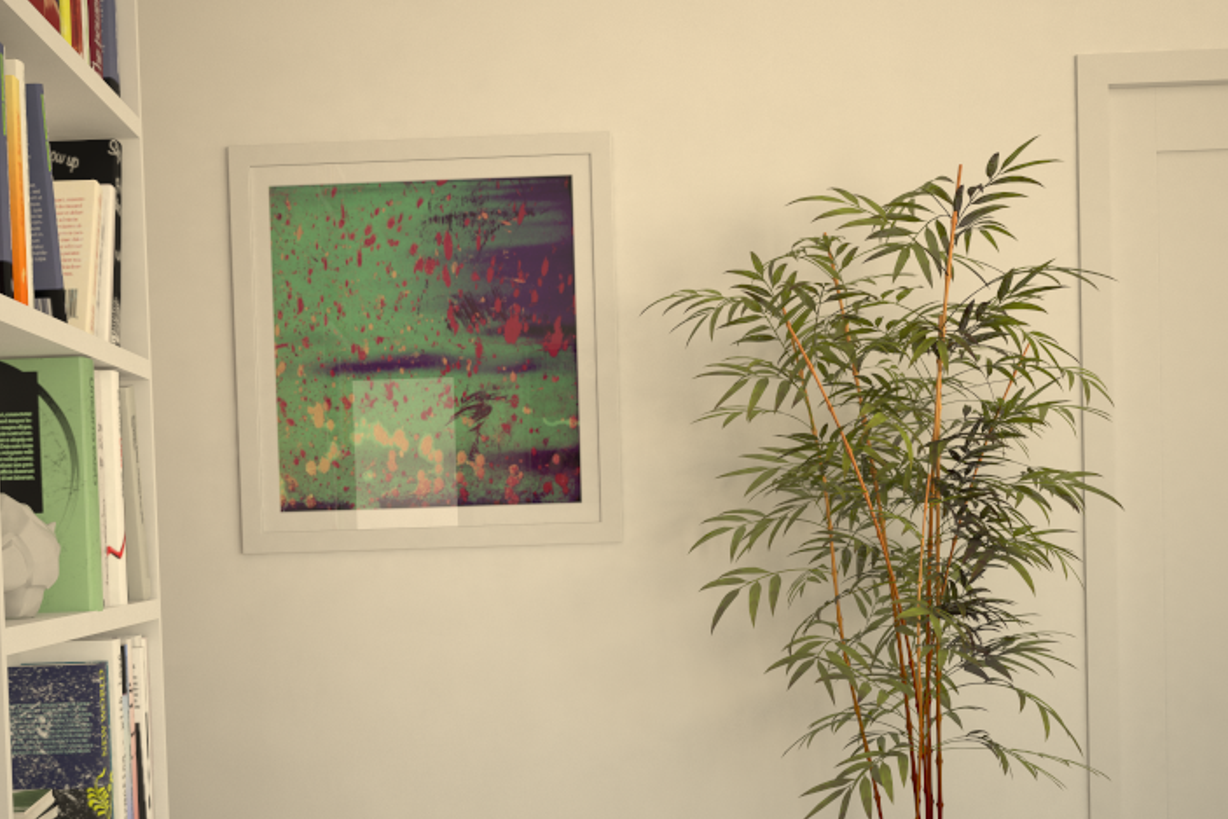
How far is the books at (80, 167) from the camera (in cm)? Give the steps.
Endpoints: (113, 139), (113, 340)
Real span ≈ 29.3 cm
Apparent span = 340 − 139 = 201 px
Focal length ≈ 1550 px
Distance = focal length × real span ÷ apparent span = 1550 × 29.3 ÷ 201 = 225.9 cm
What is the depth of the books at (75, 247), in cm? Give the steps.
Endpoints: (77, 180), (77, 328)
Real span ≈ 20.3 cm
Apparent span = 328 − 180 = 148 px
Distance = focal length × real span ÷ apparent span = 1550 × 20.3 ÷ 148 = 212.6 cm
